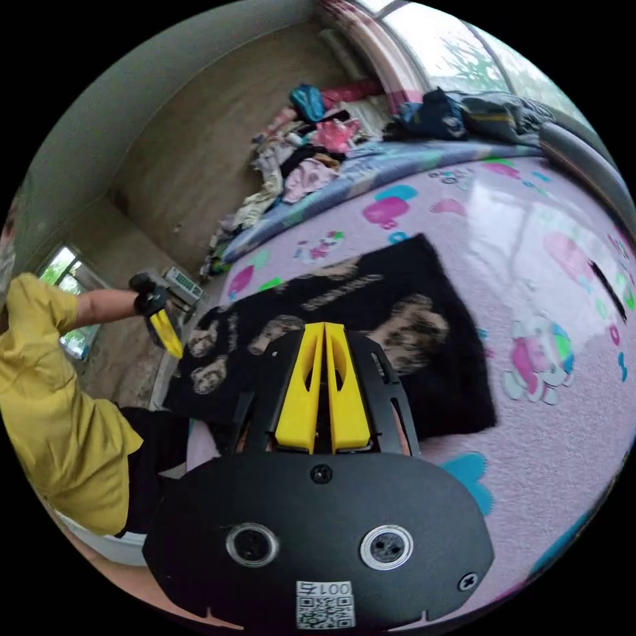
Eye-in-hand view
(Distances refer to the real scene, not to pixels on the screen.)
pixel (159, 229) / pixel (335, 203) distance ... 327.6 cm
pixel (224, 316) / pixel (215, 185) distance ... 267.8 cm
pixel (402, 199) / pixel (209, 242) distance ... 315.5 cm
pixel (402, 199) depth ... 44.5 cm
farthest of pixel (335, 203) and pixel (209, 242) ... Pixel (209, 242)
pixel (159, 229) range from camera ... 226.1 cm
farther item, pixel (224, 316) vs pixel (215, 185) ... Pixel (215, 185)
pixel (455, 216) depth ... 31.8 cm
